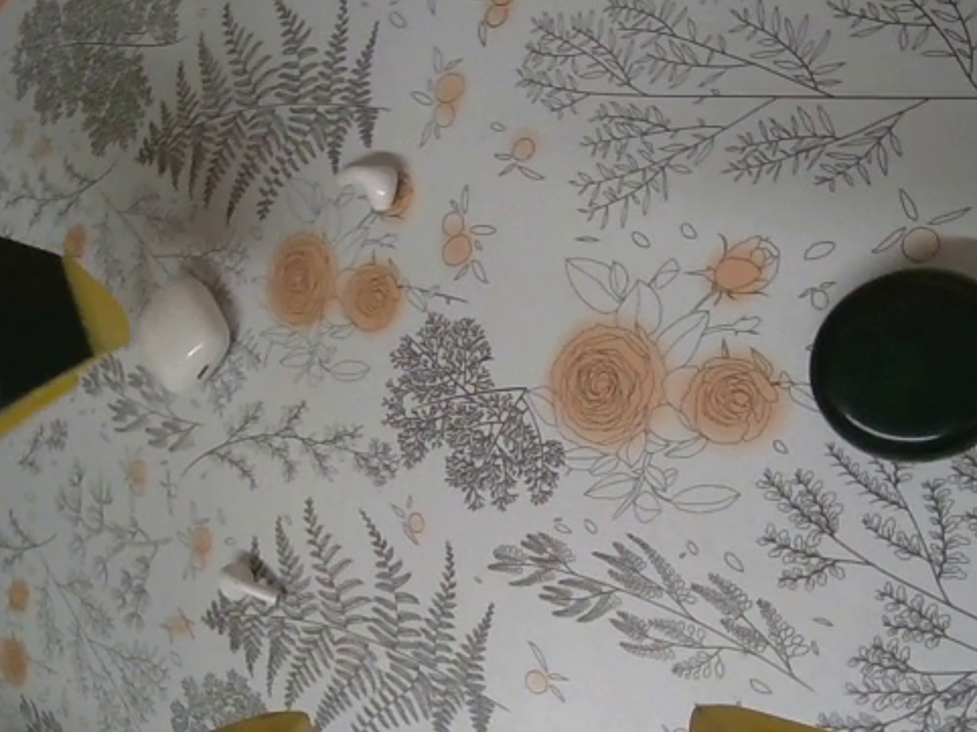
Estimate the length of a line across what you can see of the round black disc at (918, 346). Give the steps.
True size ≈ 4.8 cm
Edges: (918, 268), (918, 461)
Size in the image = 461 − 268 = 193 px
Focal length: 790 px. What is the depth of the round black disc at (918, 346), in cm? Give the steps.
Distance from the camera = focal length × true size ÷ size in the image = 790 × 4.8 ÷ 193 = 19.6 cm
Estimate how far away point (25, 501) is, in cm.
45.0
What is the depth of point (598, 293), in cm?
26.1
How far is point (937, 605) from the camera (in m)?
0.208
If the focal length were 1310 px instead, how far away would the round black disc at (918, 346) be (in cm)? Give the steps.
Distance from the camera = focal length × true size ÷ size in the image = 1310 × 4.8 ÷ 193 = 32.6 cm
